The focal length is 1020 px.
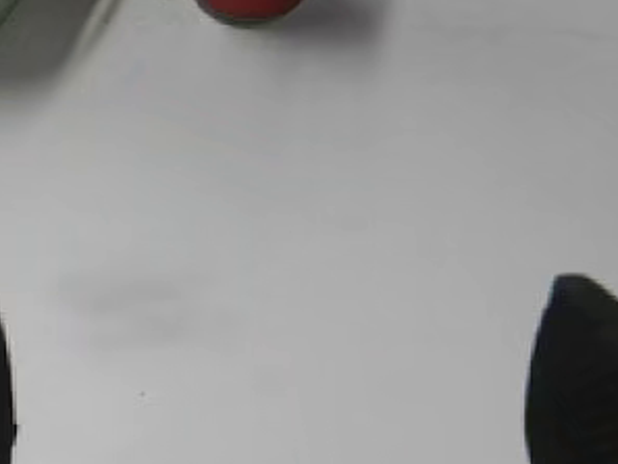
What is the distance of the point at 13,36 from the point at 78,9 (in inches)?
1.20

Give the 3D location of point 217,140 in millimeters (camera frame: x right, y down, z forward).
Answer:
(-36, -36, 401)

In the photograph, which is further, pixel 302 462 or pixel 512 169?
pixel 512 169

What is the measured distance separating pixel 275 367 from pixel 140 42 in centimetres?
16.1

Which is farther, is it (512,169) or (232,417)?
(512,169)

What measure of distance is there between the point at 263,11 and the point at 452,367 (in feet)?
0.58

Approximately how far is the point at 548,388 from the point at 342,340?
0.784 ft

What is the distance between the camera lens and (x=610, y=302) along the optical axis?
11.4cm

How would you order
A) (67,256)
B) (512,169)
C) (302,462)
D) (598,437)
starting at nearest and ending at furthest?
(598,437) < (302,462) < (67,256) < (512,169)

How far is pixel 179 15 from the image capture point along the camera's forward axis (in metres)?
0.44

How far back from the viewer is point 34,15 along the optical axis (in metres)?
0.43

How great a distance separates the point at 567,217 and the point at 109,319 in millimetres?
175

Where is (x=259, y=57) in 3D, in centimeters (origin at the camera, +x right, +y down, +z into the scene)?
(-2.1, -7.4, 42.8)

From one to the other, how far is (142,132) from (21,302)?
0.281ft

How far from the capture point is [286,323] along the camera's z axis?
35.7 centimetres

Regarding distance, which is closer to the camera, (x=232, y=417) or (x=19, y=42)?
(x=232, y=417)

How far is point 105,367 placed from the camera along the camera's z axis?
13.49 inches

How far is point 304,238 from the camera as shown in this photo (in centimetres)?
37.7

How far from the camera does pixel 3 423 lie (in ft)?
0.39

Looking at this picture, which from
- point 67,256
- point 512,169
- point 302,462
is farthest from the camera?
point 512,169

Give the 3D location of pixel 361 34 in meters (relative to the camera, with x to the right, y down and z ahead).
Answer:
(0.023, -0.086, 0.440)

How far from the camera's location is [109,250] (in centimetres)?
36.9

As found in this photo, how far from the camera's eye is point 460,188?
15.57 inches
